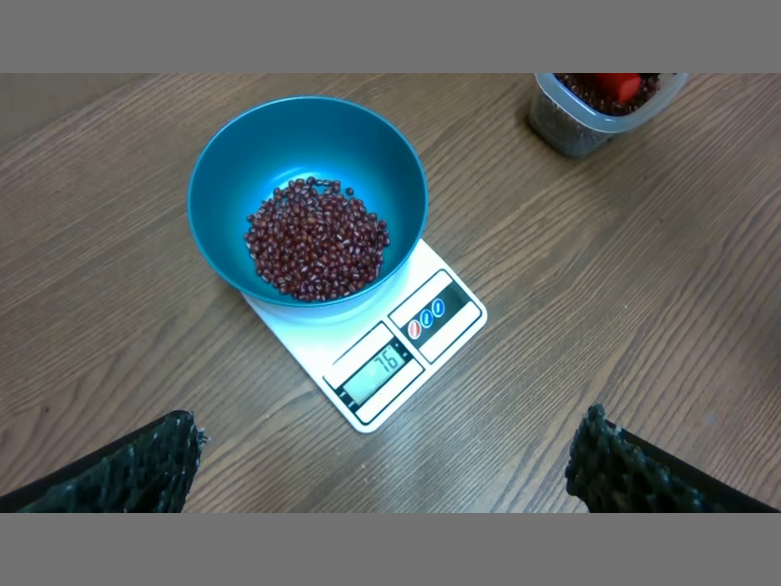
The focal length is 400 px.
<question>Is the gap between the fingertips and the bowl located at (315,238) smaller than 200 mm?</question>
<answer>no</answer>
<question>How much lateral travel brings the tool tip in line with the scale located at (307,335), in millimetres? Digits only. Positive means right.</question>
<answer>-70</answer>
